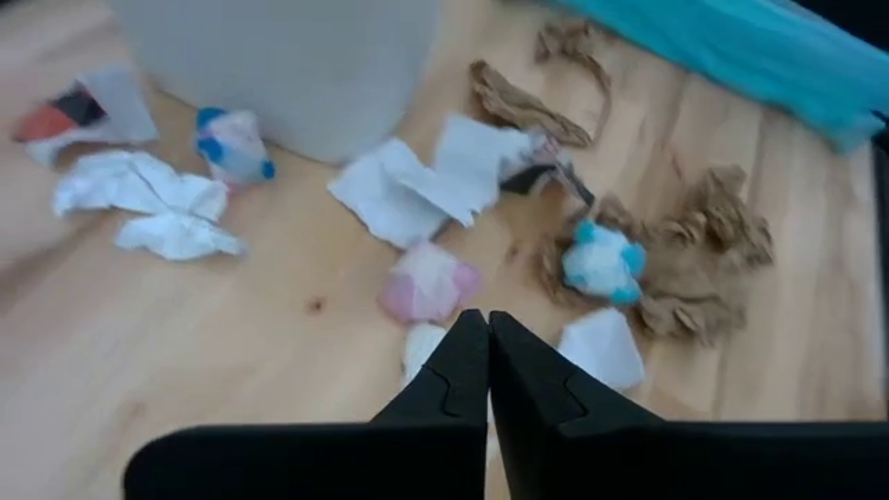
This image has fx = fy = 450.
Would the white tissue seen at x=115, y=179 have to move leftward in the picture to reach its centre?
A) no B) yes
A

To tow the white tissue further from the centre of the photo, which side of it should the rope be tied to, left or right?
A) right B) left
B

